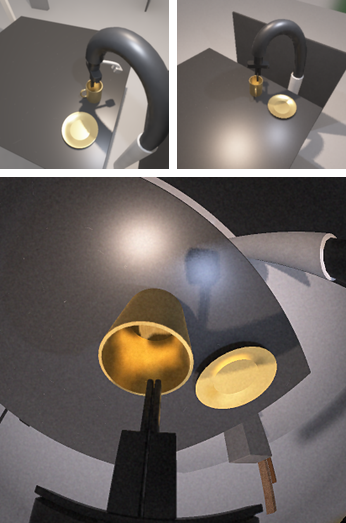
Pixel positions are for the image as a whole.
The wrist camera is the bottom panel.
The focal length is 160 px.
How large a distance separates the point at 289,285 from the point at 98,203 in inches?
55.10

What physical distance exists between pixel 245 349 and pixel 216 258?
15.2cm

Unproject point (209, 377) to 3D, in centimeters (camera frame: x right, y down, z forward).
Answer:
(7.1, 5.4, 29.2)

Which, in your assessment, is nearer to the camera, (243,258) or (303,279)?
(243,258)

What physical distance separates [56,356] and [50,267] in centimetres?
18.8

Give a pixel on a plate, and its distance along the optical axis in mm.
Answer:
[236,377], 303 mm

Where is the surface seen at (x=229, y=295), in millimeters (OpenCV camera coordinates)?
(84, -79, 210)

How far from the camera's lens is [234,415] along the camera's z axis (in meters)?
0.403

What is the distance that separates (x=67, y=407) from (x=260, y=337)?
544 mm

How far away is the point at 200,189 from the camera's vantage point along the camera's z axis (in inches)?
19.02

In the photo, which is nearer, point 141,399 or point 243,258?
point 243,258

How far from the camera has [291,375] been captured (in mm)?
316

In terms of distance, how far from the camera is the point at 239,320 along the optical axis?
0.764ft

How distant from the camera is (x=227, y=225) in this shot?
0.718 metres

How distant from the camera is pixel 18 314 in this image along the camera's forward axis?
20.4 cm

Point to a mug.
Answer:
[147,344]

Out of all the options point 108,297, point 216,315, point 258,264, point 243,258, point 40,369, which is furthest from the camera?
point 258,264

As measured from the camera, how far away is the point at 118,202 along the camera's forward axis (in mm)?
127

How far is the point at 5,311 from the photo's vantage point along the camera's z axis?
0.195 metres
